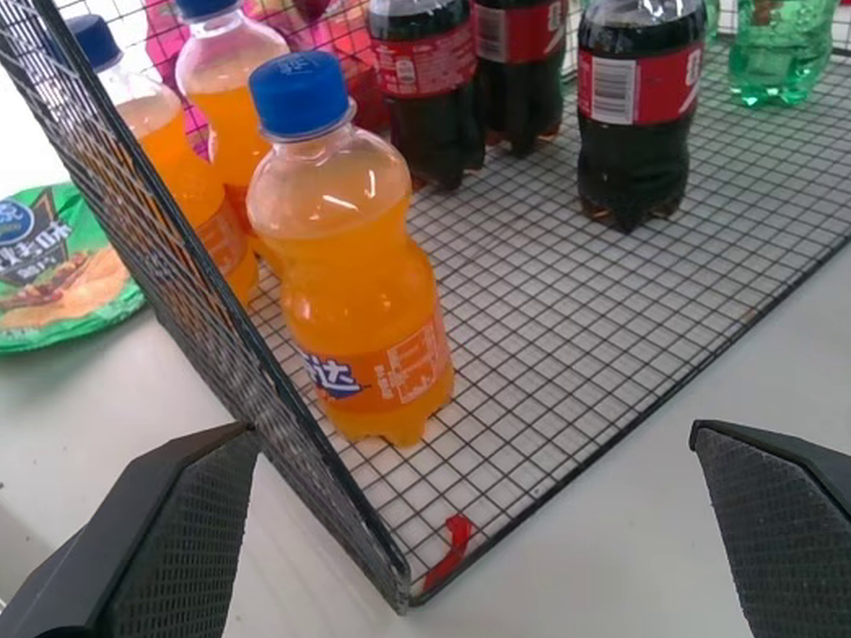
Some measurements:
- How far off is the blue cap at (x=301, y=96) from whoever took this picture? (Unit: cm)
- 18.6 cm
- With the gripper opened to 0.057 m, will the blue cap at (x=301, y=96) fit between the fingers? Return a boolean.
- true
